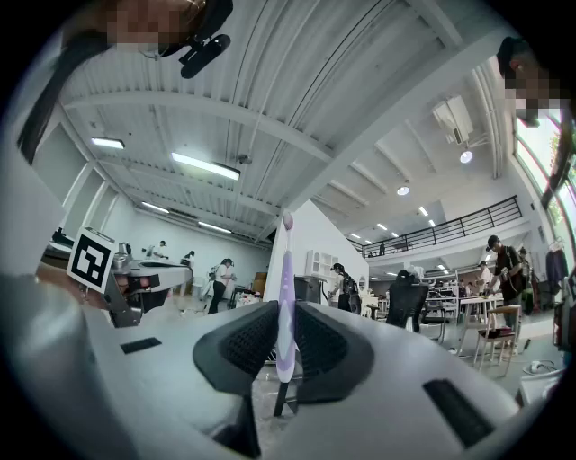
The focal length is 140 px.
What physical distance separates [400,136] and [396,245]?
5.001m

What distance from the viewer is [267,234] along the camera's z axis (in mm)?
4522

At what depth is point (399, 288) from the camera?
1.118 meters

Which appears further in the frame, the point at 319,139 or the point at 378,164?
the point at 378,164

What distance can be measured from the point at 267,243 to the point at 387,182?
688.2 centimetres

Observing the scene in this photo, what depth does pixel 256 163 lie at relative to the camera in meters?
2.101

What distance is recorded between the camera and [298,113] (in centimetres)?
127.0

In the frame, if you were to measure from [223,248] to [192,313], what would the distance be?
2752 millimetres

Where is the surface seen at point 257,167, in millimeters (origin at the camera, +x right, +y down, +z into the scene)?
(-532, -1137, 2189)

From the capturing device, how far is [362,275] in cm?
477.3

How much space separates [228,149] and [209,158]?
514 mm

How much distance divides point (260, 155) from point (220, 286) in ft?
9.960

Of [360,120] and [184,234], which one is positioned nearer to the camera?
[360,120]

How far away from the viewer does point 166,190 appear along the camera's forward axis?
3238 millimetres

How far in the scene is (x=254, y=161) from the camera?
81.52 inches

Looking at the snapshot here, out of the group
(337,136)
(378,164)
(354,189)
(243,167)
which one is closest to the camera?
(337,136)

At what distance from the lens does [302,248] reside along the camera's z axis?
377.9 cm

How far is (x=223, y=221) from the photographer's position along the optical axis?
173.54 inches

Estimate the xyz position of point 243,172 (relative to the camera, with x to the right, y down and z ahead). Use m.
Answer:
(-0.735, -0.995, 2.044)

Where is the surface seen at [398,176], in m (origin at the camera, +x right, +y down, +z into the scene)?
(5.544, -2.848, 5.443)

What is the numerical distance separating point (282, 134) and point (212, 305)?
12.156 feet

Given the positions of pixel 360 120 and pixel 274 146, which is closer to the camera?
pixel 360 120

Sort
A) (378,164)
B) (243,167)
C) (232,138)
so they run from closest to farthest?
(232,138)
(243,167)
(378,164)
